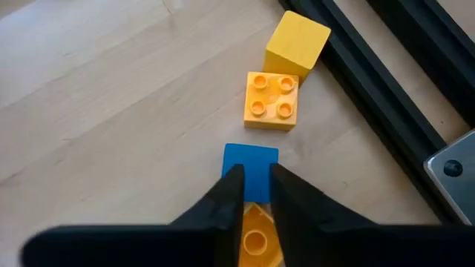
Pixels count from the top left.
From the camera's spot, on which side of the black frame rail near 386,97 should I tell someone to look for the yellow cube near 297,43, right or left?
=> left
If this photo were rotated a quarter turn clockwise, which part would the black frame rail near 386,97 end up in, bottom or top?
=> bottom
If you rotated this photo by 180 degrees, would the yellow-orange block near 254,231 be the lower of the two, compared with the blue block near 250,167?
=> no
